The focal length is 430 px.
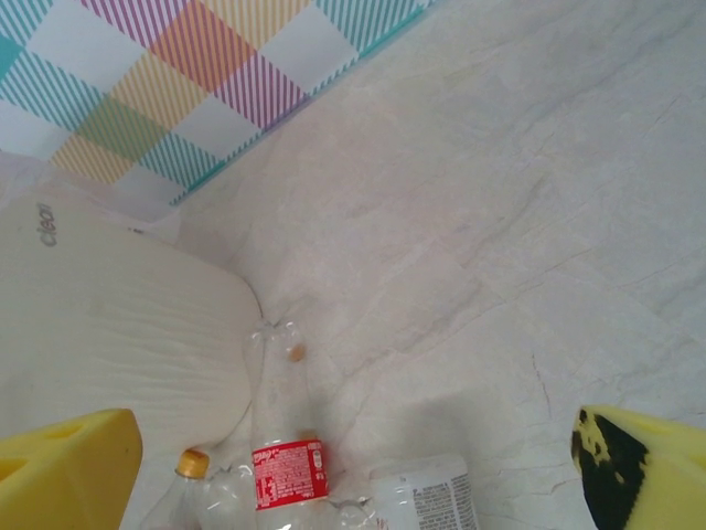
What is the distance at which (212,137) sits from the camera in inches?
24.30

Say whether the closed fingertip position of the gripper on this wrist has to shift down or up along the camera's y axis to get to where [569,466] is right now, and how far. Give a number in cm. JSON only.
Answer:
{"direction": "down", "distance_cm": 9.6}

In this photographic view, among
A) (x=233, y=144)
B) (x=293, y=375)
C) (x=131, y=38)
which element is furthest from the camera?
(x=233, y=144)

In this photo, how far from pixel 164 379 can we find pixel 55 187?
0.18 m

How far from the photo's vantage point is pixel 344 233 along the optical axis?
454mm

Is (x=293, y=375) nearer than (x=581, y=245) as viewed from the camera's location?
No

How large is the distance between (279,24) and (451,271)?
1.130 ft

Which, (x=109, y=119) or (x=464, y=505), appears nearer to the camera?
(x=464, y=505)

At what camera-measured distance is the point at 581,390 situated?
28.9 cm

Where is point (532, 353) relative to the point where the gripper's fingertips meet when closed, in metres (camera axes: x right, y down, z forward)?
(0.132, 0.028, 0.221)

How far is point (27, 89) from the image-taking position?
50.5 cm

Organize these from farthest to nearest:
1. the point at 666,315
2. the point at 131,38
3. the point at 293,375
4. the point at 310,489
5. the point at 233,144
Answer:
the point at 233,144
the point at 131,38
the point at 293,375
the point at 310,489
the point at 666,315

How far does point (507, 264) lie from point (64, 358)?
1.105 feet

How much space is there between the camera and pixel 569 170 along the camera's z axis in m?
0.33

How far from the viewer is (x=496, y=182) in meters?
0.37

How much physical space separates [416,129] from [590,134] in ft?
0.53

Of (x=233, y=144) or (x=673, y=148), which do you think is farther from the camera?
(x=233, y=144)

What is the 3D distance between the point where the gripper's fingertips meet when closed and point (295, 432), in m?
0.36

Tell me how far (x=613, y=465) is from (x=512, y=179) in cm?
31.2

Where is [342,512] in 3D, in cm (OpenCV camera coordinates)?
(-0.4, 20.0, 35.0)

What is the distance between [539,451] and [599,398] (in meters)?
0.05

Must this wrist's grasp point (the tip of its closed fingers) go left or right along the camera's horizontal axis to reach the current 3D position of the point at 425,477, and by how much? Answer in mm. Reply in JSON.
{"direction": "right", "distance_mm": 48}

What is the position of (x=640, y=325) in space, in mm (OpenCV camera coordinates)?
(190, 38, 279)

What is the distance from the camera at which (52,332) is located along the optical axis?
29.9 centimetres

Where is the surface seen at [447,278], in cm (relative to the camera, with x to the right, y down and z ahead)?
(8.5, 1.0, 37.0)

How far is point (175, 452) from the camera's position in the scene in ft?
1.39

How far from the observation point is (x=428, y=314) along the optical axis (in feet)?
1.22
